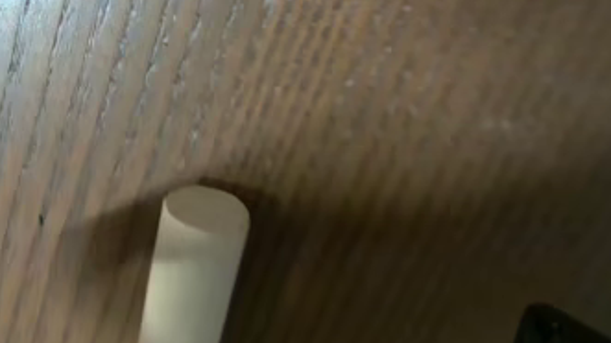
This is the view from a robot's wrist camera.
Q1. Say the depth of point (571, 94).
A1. 10.9 cm.

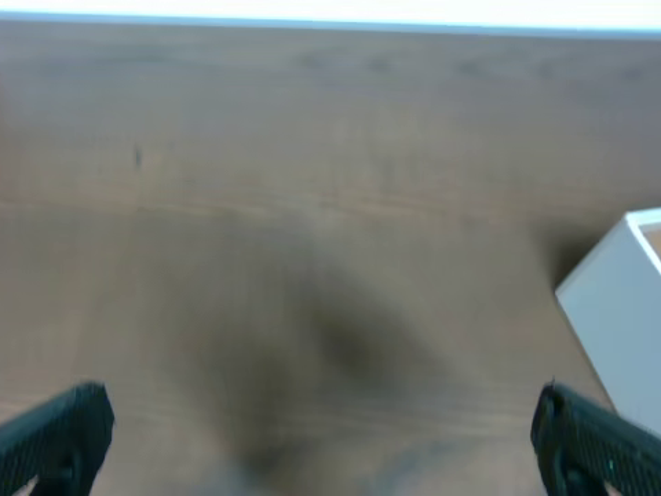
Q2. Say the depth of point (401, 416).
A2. 30.6 cm.

